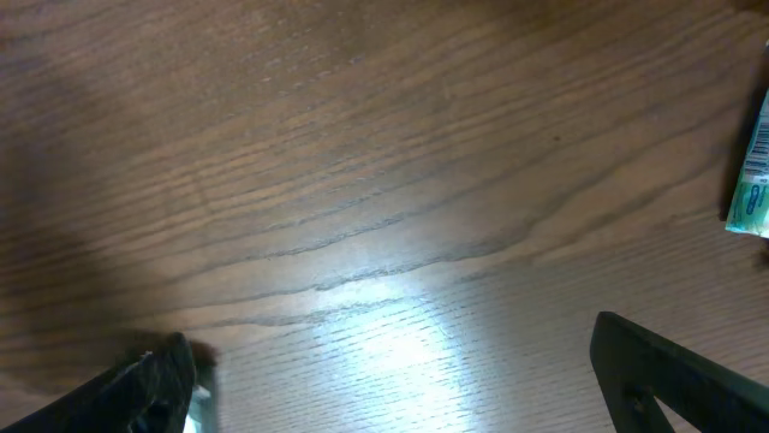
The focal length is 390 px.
Question: 8.3 cm forward along the gripper axis — would that still leave it short of the pale green wipes packet @ (746, 221)?
Answer: yep

Question: Whether the pale green wipes packet @ (746, 221) is to the gripper's right.
Answer: yep

